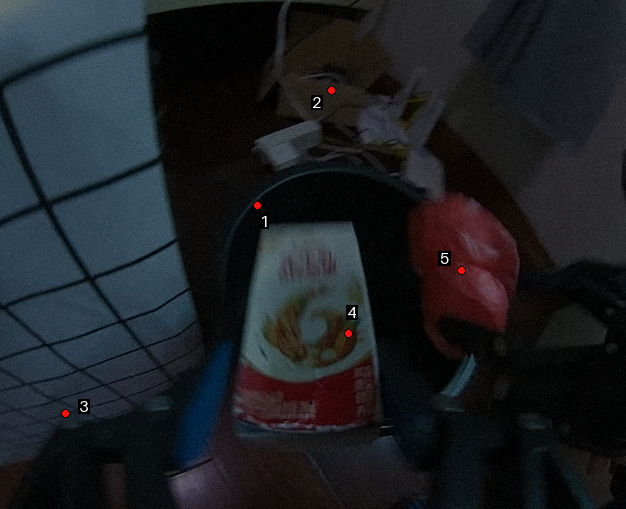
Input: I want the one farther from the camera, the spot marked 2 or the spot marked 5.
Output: The spot marked 2.
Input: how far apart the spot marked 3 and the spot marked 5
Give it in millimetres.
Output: Roughly 315 millimetres.
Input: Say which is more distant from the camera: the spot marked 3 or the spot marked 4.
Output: The spot marked 3.
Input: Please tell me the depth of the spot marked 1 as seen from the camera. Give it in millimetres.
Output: Roughly 252 millimetres.
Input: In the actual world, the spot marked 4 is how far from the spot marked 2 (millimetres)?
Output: Roughly 653 millimetres.
